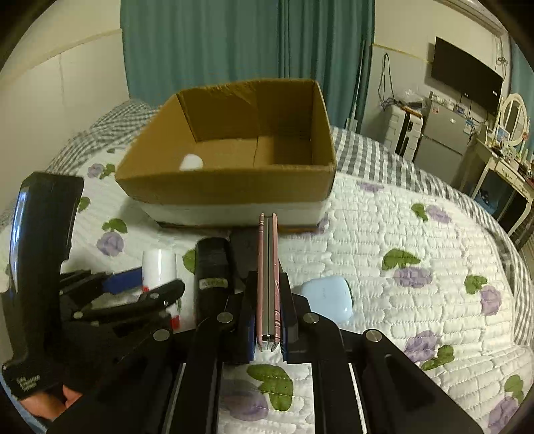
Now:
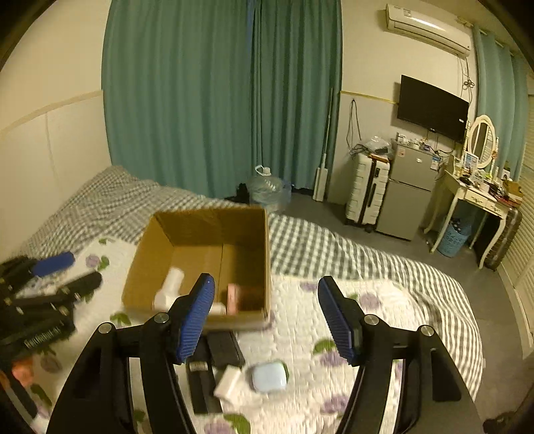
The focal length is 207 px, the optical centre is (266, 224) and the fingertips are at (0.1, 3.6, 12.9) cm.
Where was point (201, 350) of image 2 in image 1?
[220, 259]
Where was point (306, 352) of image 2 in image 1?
[374, 267]
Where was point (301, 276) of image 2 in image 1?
[357, 176]
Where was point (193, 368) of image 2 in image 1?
[205, 287]
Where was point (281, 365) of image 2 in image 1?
[344, 280]
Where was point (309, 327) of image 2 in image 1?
[375, 232]
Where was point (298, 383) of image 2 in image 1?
[368, 310]
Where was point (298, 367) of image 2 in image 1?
[366, 286]
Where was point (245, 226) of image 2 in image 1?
[291, 101]
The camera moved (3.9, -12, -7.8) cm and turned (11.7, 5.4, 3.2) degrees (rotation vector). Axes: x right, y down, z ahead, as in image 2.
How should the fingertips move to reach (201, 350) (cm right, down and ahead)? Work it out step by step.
Match in image 1: (220, 259)
Lens distortion: too large to triangulate
Depth by eye ≈ 27.6 cm
Right of the camera ≈ -10.6 cm
Down from the camera ≈ 20.5 cm
Offset = (right, down, depth) - fingertips = (-10.6, 20.5, 27.6) - (0.1, 3.6, 12.9) = (-10.7, 16.9, 14.7) cm
If I closed now, would that point be between the fingertips? no
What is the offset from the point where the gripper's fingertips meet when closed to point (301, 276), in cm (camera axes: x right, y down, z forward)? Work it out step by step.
Match in image 1: (357, 176)
Lens distortion: too large to triangulate
Depth by eye ≈ 38.1 cm
Right of the camera ≈ 6.7 cm
Down from the camera ≈ 10.1 cm
Offset = (right, down, depth) - fingertips = (6.7, 10.1, 38.1) - (0.1, 3.6, 12.9) = (6.6, 6.5, 25.2) cm
If I closed now, would that point be between the fingertips? no
